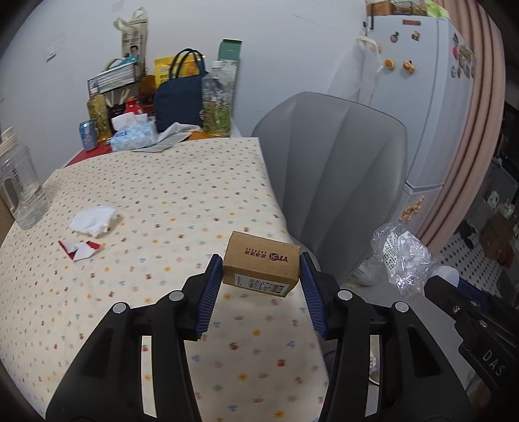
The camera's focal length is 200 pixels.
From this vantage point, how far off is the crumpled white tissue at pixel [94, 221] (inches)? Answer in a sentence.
The camera sees the crumpled white tissue at pixel [94, 221] at a depth of 9.0 in.
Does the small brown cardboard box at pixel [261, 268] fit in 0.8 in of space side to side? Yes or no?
no
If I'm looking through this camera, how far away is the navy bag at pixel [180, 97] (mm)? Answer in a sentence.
In this image, the depth of the navy bag at pixel [180, 97] is roughly 526 mm.
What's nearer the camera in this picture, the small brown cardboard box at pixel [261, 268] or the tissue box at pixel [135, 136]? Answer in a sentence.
Between the small brown cardboard box at pixel [261, 268] and the tissue box at pixel [135, 136], the one more in the foreground is the small brown cardboard box.
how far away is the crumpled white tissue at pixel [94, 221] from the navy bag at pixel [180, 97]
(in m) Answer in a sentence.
As the crow flies, the navy bag at pixel [180, 97] to the crumpled white tissue at pixel [94, 221] is 0.473 m.
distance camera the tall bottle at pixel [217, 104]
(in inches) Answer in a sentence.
Seen from the camera, the tall bottle at pixel [217, 104] lies at a depth of 19.4 in.
